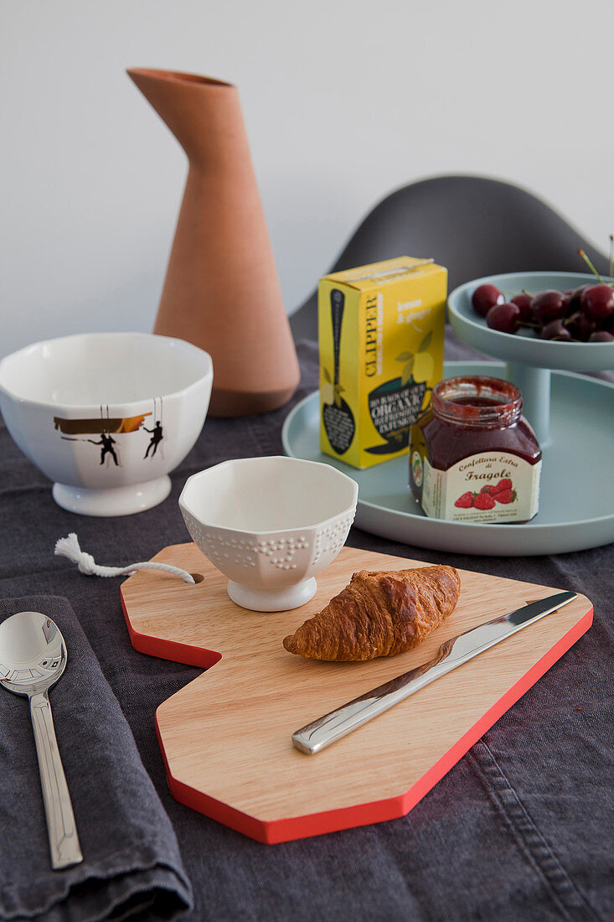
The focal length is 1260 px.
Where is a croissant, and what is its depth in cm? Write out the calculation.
Location: (378, 614)
Edges: (287, 649), (459, 582)
Size in pixels = √((459 - 287)² + (649 - 582)²) = 185 px
Actual size ≈ 10.7 cm
Distance = focal length × actual size / size in pixels = 1260 × 10.7 / 185 = 72.9 cm
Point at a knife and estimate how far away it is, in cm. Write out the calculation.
Location: (422, 675)
Edges: (295, 744), (575, 592)
Size in pixels = √((575 - 295)² + (744 - 592)²) = 319 px
Actual size ≈ 18.0 cm
Distance = focal length × actual size / size in pixels = 1260 × 18.0 / 319 = 71.1 cm
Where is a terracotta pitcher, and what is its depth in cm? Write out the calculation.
Location: (222, 251)
Edges: (186, 74), (253, 411)
Size in pixels = √((253 - 186)² + (411 - 74)²) = 344 px
Actual size ≈ 28.9 cm
Distance = focal length × actual size / size in pixels = 1260 × 28.9 / 344 = 105.9 cm
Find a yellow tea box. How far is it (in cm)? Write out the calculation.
Location: (379, 356)
Edges: (355, 467), (399, 256)
Size in pixels = √((399 - 355)² + (467 - 256)²) = 216 px
Actual size ≈ 16.5 cm
Distance = focal length × actual size / size in pixels = 1260 × 16.5 / 216 = 96.2 cm
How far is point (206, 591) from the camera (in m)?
0.80
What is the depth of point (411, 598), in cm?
73.7
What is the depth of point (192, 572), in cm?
82.3
